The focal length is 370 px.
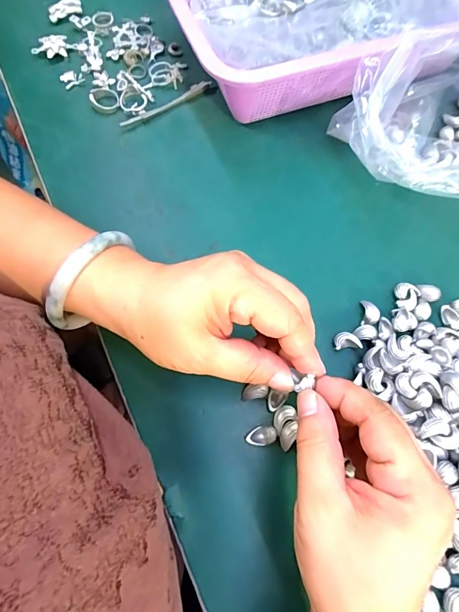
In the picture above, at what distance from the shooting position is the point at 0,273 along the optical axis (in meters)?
0.21

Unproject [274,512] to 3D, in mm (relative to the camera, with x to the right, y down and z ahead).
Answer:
(30, 131, 255)

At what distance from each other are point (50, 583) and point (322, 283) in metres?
0.24

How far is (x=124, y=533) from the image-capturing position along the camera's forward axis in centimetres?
17.2

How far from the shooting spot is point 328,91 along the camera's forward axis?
332 mm

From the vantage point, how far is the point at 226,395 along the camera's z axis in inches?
10.98

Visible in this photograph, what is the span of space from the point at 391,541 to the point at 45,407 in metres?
0.16

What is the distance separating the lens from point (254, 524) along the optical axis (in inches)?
9.99

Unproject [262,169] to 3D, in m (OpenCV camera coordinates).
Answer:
(0.031, -0.129, 0.337)

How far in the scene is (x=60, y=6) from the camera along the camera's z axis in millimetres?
380

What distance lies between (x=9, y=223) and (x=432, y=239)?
0.32 meters

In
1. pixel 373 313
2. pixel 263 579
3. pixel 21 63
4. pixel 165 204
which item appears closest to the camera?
pixel 263 579

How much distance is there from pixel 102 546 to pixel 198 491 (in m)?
0.11

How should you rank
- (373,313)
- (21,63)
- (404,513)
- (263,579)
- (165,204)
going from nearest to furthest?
1. (404,513)
2. (263,579)
3. (373,313)
4. (165,204)
5. (21,63)

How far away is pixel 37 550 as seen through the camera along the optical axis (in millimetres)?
147

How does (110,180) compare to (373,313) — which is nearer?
(373,313)

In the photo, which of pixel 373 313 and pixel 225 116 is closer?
pixel 373 313

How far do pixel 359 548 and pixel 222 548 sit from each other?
0.381 ft

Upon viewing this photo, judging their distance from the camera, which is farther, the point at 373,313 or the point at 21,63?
the point at 21,63

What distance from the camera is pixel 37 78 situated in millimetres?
368

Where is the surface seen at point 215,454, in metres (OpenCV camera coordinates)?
(-0.009, 0.099, 0.266)

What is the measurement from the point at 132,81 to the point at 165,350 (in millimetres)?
301

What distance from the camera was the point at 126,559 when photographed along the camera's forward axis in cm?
16.8
